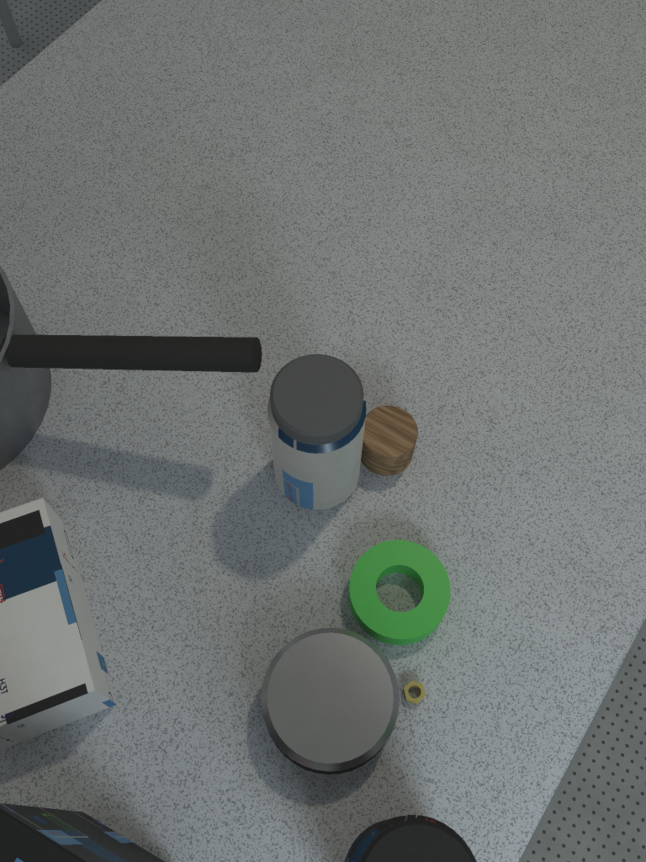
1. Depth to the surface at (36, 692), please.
Approximately 49.2 centimetres
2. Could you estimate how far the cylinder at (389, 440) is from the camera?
Approximately 59.2 centimetres
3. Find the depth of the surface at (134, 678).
Approximately 55.5 centimetres
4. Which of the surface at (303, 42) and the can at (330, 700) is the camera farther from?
The surface at (303, 42)
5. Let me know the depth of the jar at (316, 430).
Approximately 49.6 centimetres
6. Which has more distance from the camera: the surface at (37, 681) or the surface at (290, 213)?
The surface at (290, 213)
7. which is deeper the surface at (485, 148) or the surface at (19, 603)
The surface at (485, 148)
